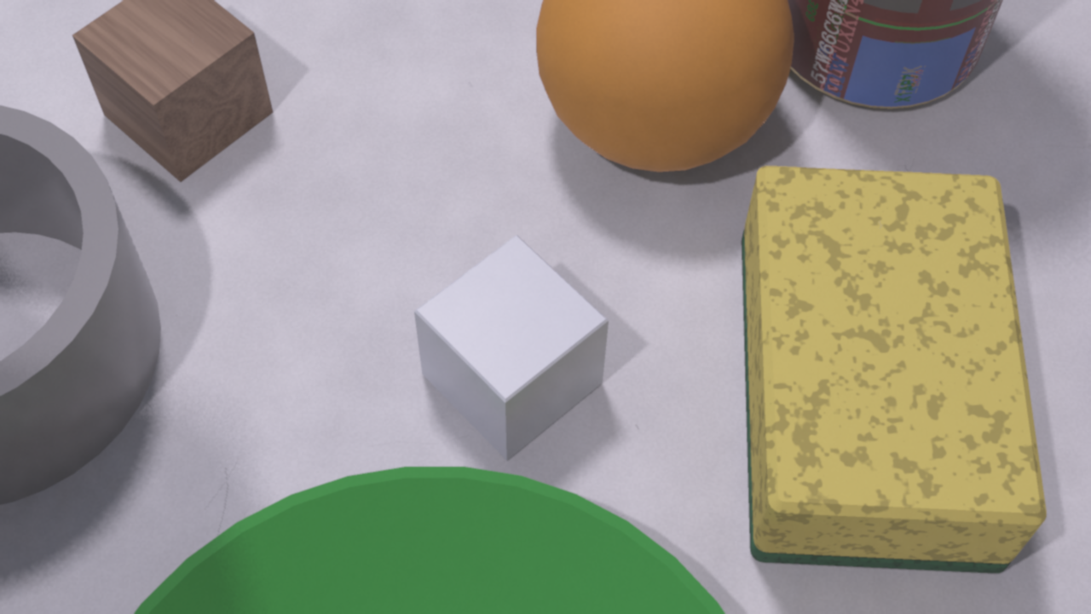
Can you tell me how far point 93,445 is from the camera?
369mm

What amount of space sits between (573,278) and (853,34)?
10.5 centimetres

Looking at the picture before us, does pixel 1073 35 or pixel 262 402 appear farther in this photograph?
pixel 1073 35

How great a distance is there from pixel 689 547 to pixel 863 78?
14.9cm

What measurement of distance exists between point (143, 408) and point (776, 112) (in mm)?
201

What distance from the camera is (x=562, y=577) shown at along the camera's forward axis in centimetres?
34.3

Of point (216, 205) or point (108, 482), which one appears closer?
point (108, 482)

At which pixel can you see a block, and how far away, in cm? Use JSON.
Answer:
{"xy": [176, 78], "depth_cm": 39.2}

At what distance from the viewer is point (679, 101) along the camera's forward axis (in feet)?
1.228

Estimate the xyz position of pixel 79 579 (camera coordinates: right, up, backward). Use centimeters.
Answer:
(-11.5, -6.7, -35.6)

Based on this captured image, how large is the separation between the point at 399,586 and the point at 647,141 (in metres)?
0.133

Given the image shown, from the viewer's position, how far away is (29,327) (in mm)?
392

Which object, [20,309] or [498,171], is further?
[498,171]

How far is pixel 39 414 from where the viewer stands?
342 millimetres

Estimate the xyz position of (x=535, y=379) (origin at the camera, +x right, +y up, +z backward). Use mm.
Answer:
(-2, -18, -349)

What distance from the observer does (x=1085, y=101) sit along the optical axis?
0.437 m

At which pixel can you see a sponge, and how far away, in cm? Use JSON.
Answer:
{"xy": [885, 373], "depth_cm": 34.9}

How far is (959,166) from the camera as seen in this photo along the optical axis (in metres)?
0.424

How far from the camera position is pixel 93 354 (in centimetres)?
34.7
